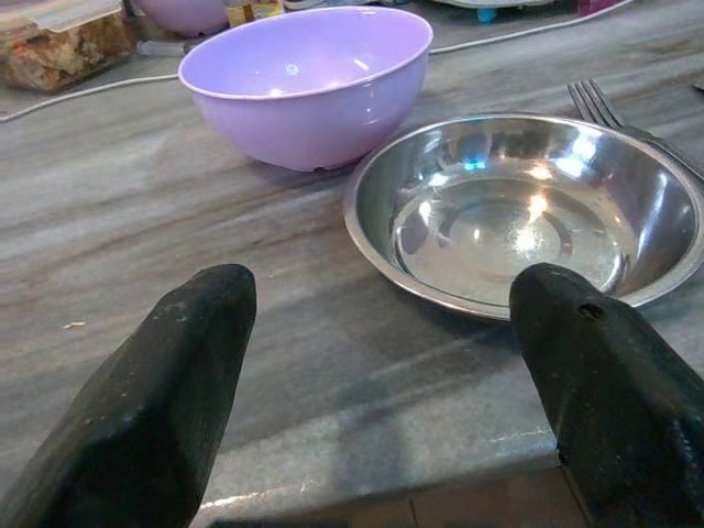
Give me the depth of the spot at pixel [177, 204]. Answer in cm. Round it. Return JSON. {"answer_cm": 26}
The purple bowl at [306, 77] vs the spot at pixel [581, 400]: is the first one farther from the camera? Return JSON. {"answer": true}
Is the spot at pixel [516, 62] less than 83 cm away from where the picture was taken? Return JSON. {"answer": true}
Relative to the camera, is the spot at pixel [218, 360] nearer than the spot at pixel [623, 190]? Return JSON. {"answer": true}
